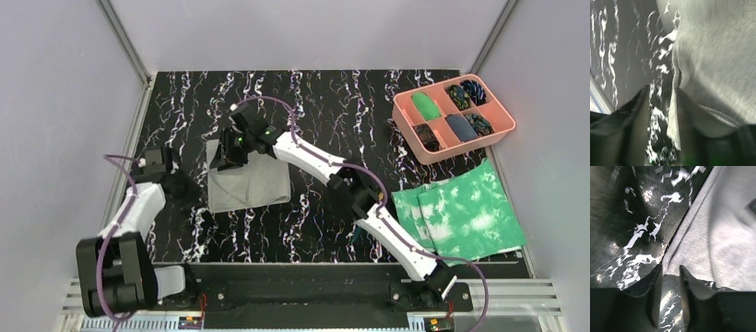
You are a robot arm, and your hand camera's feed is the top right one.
Q1. For this frame, decide whether the end effector is aligned with the napkin at (748, 53) to within 30mm.
A1. no

